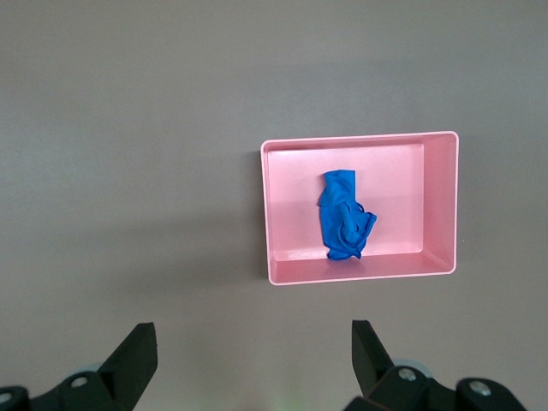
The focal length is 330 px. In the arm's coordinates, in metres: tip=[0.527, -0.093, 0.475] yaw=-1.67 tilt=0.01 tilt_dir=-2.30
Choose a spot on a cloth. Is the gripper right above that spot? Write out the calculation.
Cloth: at (344, 214)
Spot straight below the gripper: (265, 214)
Error right in the image ~ 0.136 m
Error up in the image ~ -0.005 m
Image right, in the arm's axes = (cos(yaw), sin(yaw)) = (cos(-1.67), sin(-1.67)) = (-0.099, -0.995)
Image up, in the arm's axes = (-sin(yaw), cos(yaw)) = (0.995, -0.099)
Move = error right * image right + error up * image up = 0.136 * (-0.099, -0.995) + (-0.005) * (0.995, -0.099) = (-0.018, -0.135) m
Target = tip + move = (0.527, -0.093) + (-0.018, -0.135) = (0.509, -0.228) m
Length of the move = sqrt((-0.018)**2 + (-0.135)**2) = 0.136 m
Lined up (within 0.02 m)? 0.136 >= 0.02, so no
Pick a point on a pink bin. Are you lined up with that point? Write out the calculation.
Pink bin: at (359, 271)
Spot straight below the gripper: (265, 214)
Error right in the image ~ 0.161 m
Error up in the image ~ -0.106 m
Image right, in the arm's axes = (cos(yaw), sin(yaw)) = (cos(-1.67), sin(-1.67)) = (-0.099, -0.995)
Image up, in the arm's axes = (-sin(yaw), cos(yaw)) = (0.995, -0.099)
Move = error right * image right + error up * image up = 0.161 * (-0.099, -0.995) + (-0.106) * (0.995, -0.099) = (-0.121, -0.150) m
Target = tip + move = (0.527, -0.093) + (-0.121, -0.150) = (0.406, -0.243) m
Length of the move = sqrt((-0.121)**2 + (-0.150)**2) = 0.193 m
Lined up (within 0.02 m)? 0.193 >= 0.02, so no
